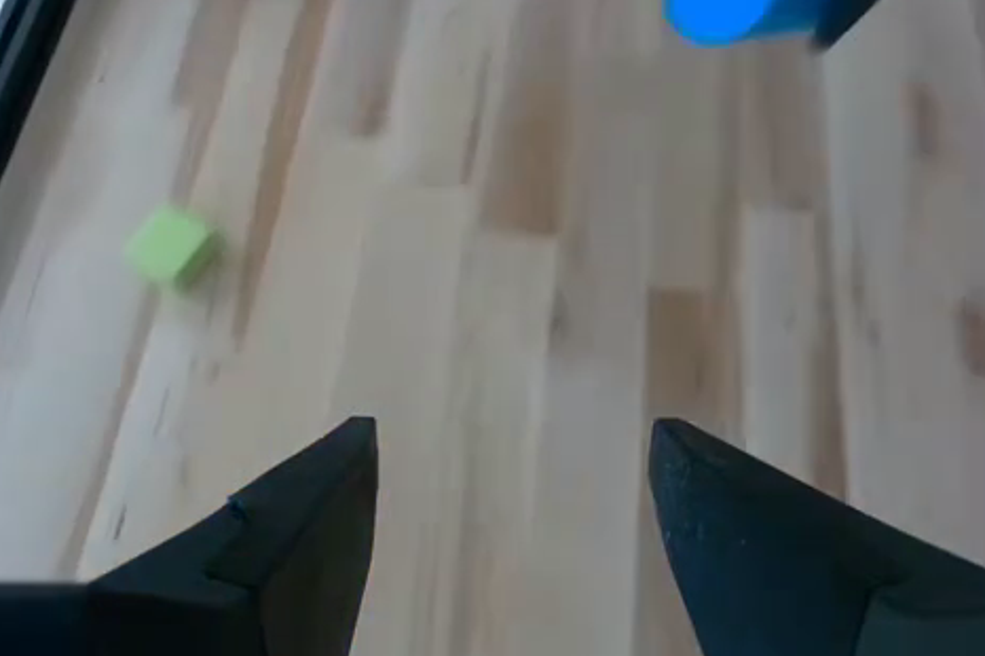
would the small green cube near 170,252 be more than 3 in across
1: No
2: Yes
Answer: 1
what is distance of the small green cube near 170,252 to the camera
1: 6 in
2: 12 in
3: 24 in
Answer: 2
